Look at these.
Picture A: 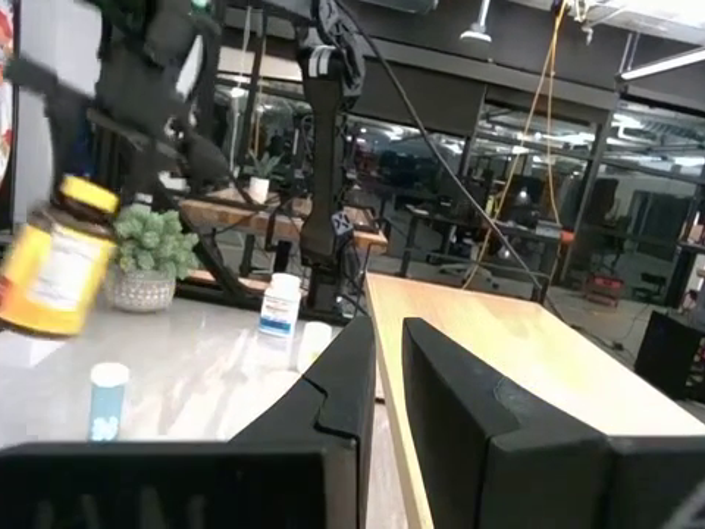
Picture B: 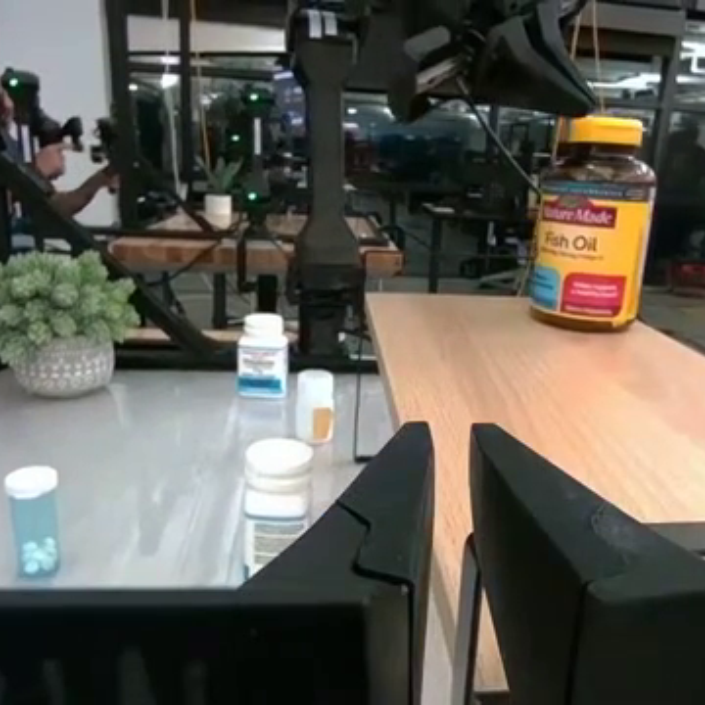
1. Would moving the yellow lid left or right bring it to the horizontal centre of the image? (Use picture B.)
left
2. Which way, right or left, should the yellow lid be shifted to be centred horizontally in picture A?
right
